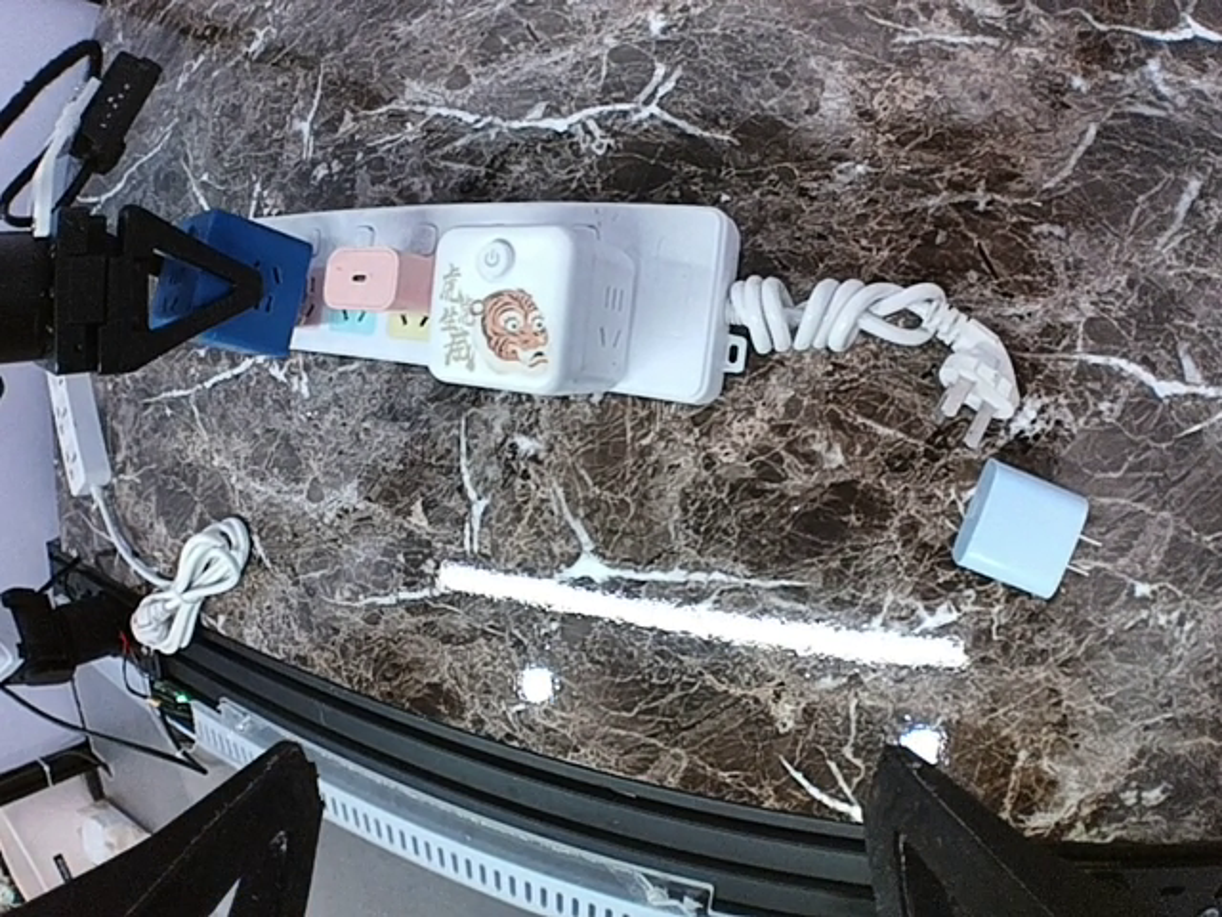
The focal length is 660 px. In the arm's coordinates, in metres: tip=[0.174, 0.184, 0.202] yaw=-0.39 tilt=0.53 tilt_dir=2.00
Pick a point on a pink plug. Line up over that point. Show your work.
Pink plug: pixel (367, 277)
Where the gripper would land: (776, 539)
Gap right in the picture ≈ -0.157 m
Gap up in the picture ≈ 0.113 m
Picture right, in the arm's axes = (cos(yaw), sin(yaw)) = (cos(-0.39), sin(-0.39)) = (0.925, -0.380)
Picture up, in the arm's axes = (-sin(yaw), cos(yaw)) = (0.380, 0.925)
Move = gap right × picture right + gap up × picture up = -0.157 × (0.925, -0.380) + 0.113 × (0.380, 0.925) = (-0.102, 0.164) m
Goal = tip + move = (0.174, 0.184) + (-0.102, 0.164) = (0.072, 0.348) m
Distance to move = √((-0.102)² + 0.164²) = 0.193 m
Lined up to begin with (within 0.02 m)? 0.193 ≥ 0.02, so no
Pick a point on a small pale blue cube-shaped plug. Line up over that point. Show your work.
Small pale blue cube-shaped plug: pixel (1020, 533)
Where the gripper would land: (776, 539)
Gap right in the picture ≈ 0.100 m
Gap up in the picture ≈ 0.012 m
Picture right, in the arm's axes = (cos(yaw), sin(yaw)) = (cos(-0.39), sin(-0.39)) = (0.925, -0.380)
Picture up, in the arm's axes = (-sin(yaw), cos(yaw)) = (0.380, 0.925)
Move = gap right × picture right + gap up × picture up = 0.100 × (0.925, -0.380) + 0.012 × (0.380, 0.925) = (0.097, -0.027) m
Goal = tip + move = (0.174, 0.184) + (0.097, -0.027) = (0.271, 0.157) m
Distance to move = √(0.097² + (-0.027)²) = 0.101 m
Lined up to begin with (within 0.02 m)? 0.101 ≥ 0.02, so no
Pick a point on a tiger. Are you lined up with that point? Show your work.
Tiger: pixel (510, 319)
Where the gripper would land: (776, 539)
Gap right in the picture ≈ -0.074 m
Gap up in the picture ≈ 0.086 m
Picture right, in the arm's axes = (cos(yaw), sin(yaw)) = (cos(-0.39), sin(-0.39)) = (0.925, -0.380)
Picture up, in the arm's axes = (-sin(yaw), cos(yaw)) = (0.380, 0.925)
Move = gap right × picture right + gap up × picture up = -0.074 × (0.925, -0.380) + 0.086 × (0.380, 0.925) = (-0.036, 0.108) m
Goal = tip + move = (0.174, 0.184) + (-0.036, 0.108) = (0.138, 0.292) m
Distance to move = √((-0.036)² + 0.108²) = 0.114 m
Lined up (within 0.02 m)? 0.114 ≥ 0.02, so no
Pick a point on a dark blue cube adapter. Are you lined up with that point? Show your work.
Dark blue cube adapter: pixel (260, 333)
Where the gripper would land: (776, 539)
Gap right in the picture ≈ -0.226 m
Gap up in the picture ≈ 0.095 m
Picture right, in the arm's axes = (cos(yaw), sin(yaw)) = (cos(-0.39), sin(-0.39)) = (0.925, -0.380)
Picture up, in the arm's axes = (-sin(yaw), cos(yaw)) = (0.380, 0.925)
Move = gap right × picture right + gap up × picture up = -0.226 × (0.925, -0.380) + 0.095 × (0.380, 0.925) = (-0.173, 0.174) m
Goal = tip + move = (0.174, 0.184) + (-0.173, 0.174) = (0.001, 0.358) m
Distance to move = √((-0.173)² + 0.174²) = 0.245 m
Lined up (within 0.02 m)? 0.245 ≥ 0.02, so no
